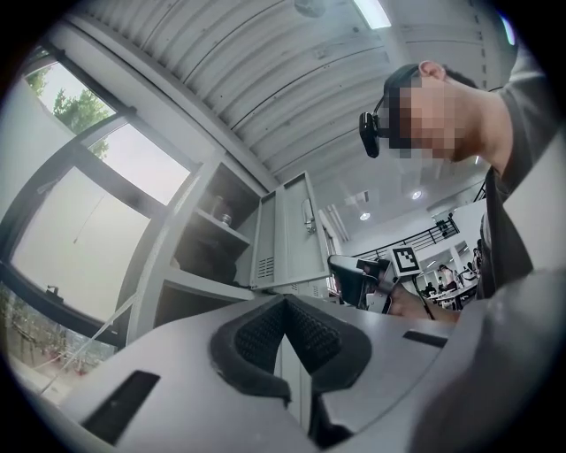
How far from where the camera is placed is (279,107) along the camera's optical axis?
1061mm

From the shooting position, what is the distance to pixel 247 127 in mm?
1221

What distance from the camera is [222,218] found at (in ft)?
1.928

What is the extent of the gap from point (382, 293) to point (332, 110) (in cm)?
160.5

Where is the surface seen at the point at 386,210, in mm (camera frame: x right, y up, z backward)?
(4388, 744, -4781)

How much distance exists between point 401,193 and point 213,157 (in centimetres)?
603.1

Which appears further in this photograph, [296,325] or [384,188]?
[384,188]

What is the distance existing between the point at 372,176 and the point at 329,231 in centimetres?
464.4

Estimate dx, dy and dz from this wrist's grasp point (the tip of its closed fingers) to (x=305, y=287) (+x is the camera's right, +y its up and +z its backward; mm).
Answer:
(123, -277, -582)

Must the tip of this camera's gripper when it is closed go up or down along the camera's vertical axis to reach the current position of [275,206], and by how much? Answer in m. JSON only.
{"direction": "up", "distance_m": 0.139}

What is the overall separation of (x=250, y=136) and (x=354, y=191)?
142.5cm

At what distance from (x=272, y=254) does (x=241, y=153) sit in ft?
4.161

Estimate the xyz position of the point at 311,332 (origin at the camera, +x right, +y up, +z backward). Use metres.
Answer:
(0.019, -0.065, -0.070)

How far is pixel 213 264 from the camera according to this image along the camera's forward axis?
43.6cm

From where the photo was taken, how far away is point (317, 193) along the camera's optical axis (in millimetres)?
1846

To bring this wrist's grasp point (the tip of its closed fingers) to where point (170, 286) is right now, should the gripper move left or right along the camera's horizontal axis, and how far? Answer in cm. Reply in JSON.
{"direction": "left", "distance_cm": 23.8}

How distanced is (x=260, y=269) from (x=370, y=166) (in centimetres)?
182.5

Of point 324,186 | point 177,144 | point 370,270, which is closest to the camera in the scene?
point 370,270

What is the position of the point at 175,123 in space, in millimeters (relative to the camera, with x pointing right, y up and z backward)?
(-962, 950, -838)

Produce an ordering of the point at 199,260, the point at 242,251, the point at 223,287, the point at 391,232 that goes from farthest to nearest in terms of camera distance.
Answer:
the point at 391,232, the point at 242,251, the point at 199,260, the point at 223,287

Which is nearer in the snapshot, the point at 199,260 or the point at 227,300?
the point at 227,300

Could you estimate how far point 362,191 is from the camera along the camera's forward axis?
4.987ft

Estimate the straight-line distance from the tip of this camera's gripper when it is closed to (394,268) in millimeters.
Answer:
224

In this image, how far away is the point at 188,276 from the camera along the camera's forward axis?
0.254m

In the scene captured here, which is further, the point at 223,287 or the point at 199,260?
the point at 199,260

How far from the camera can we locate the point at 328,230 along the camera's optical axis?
19.173 ft

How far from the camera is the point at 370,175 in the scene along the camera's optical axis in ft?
4.764
